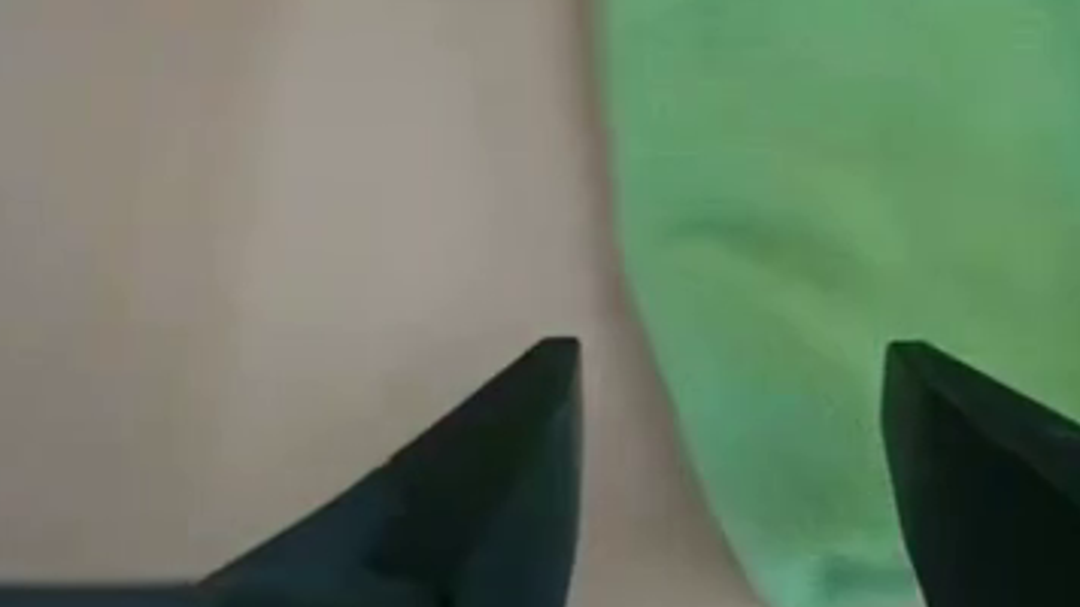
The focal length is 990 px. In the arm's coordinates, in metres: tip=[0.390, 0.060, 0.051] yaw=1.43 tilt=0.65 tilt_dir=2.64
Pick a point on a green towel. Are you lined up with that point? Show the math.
Green towel: pixel (1039, 98)
Spot straight below the gripper: (596, 435)
Offset right in the image ~ 0.092 m
Offset up in the image ~ 0.069 m
Image right, in the arm's axes = (cos(yaw), sin(yaw)) = (cos(1.43), sin(1.43)) = (0.140, 0.990)
Image up, in the arm's axes = (-sin(yaw), cos(yaw)) = (-0.990, 0.140)
Move = offset right * image right + offset up * image up = 0.092 * (0.140, 0.990) + 0.069 * (-0.990, 0.140) = (-0.055, 0.101) m
Target = tip + move = (0.390, 0.060) + (-0.055, 0.101) = (0.335, 0.161) m
Length of the move = sqrt((-0.055)**2 + 0.101**2) = 0.115 m
Lined up (within 0.02 m)? 0.115 >= 0.02, so no
